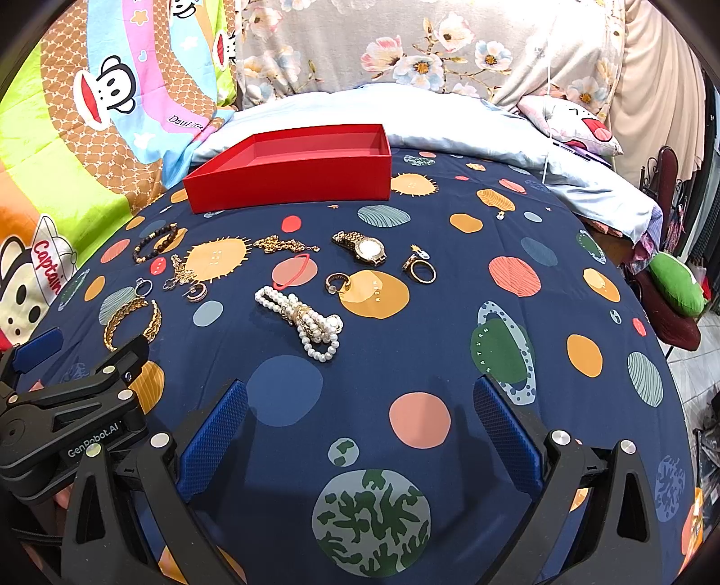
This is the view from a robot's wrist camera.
Input: does the point at x=442, y=137 exceed 8 inches in distance from the camera
(yes/no)
Output: Yes.
Input: What's the camera depth reading for the point at x=389, y=194 (inches)? Round it.
Output: Approx. 11 inches.
Input: Compare the depth of the point at x=272, y=319 and the point at x=440, y=495; which is closer to the camera?
Output: The point at x=440, y=495.
Input: Need depth of the point at x=406, y=458 from the camera. Answer in inches. Round it.
Output: Approx. 4 inches.
Input: Please report the distance between the lens and the point at x=508, y=186. Answer in inches. Round it.
Output: Approx. 14 inches.
